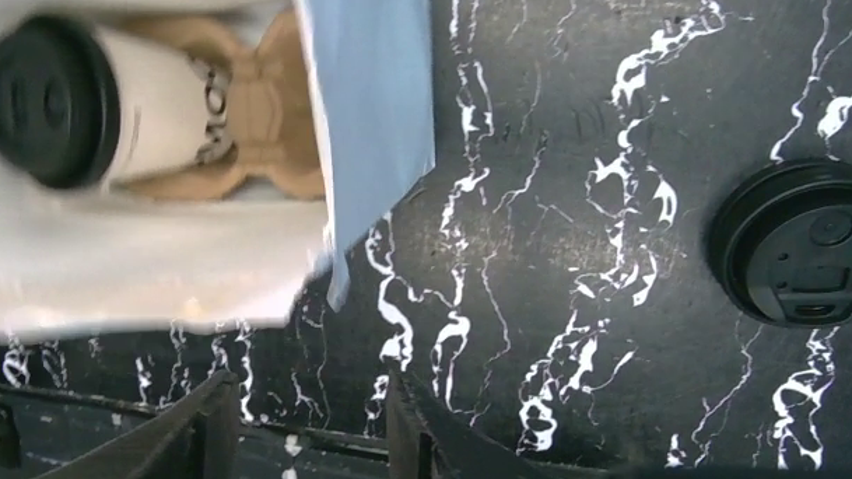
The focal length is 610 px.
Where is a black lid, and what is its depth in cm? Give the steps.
Position in the image: (816, 228)
Endpoints: (813, 160), (813, 325)
Apparent size = 325 - 160 = 165 px
Actual size ≈ 8.8 cm
Depth = focal length * actual size / apparent size = 610 * 8.8 / 165 = 32.5 cm
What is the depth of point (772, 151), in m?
0.335
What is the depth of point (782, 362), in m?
0.374
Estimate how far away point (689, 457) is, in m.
0.412
